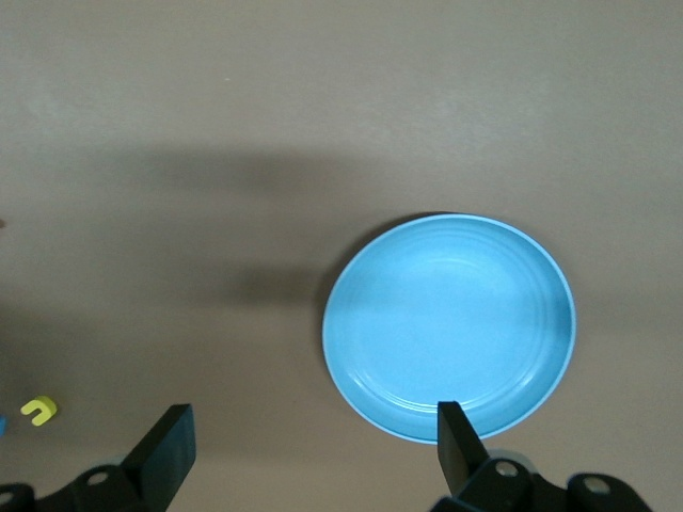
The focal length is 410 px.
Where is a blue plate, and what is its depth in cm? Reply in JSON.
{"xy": [451, 308], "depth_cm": 33.9}
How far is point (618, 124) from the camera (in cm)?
30.1
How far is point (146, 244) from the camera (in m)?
0.341
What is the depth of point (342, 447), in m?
0.384
